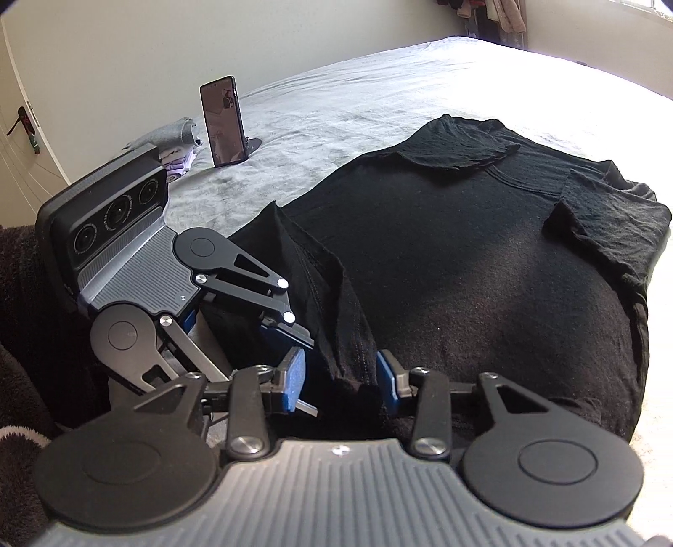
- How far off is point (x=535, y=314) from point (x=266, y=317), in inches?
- Roughly 7.2 in.
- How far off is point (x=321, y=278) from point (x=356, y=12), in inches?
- Roughly 84.0 in.
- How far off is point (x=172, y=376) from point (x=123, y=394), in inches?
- Roughly 5.4 in.
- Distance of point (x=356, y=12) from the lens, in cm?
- 147.8 cm.
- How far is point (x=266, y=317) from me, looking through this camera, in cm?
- Approximately 20.0 cm.
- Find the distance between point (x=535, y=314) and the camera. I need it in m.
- It's about 0.181 m away.
